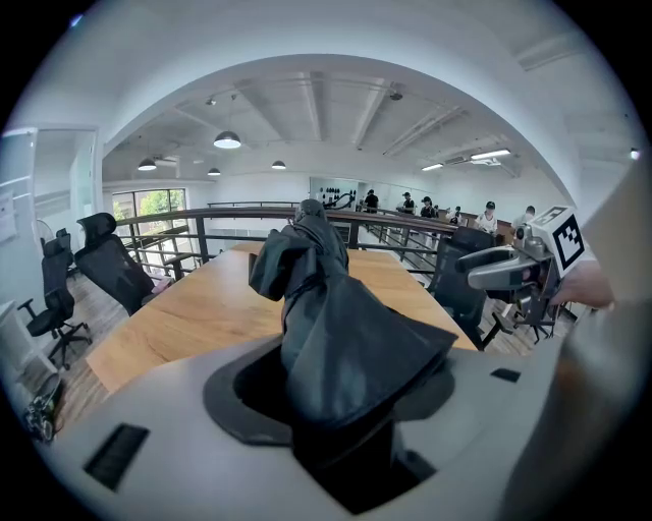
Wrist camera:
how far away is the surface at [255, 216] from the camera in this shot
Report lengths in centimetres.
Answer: 102.8
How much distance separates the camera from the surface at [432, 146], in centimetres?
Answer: 379.2
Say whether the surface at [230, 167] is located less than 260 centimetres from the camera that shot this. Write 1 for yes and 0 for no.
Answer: 0
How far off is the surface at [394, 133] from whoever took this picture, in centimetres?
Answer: 383.9
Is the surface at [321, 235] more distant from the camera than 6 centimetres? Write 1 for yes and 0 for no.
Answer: 1
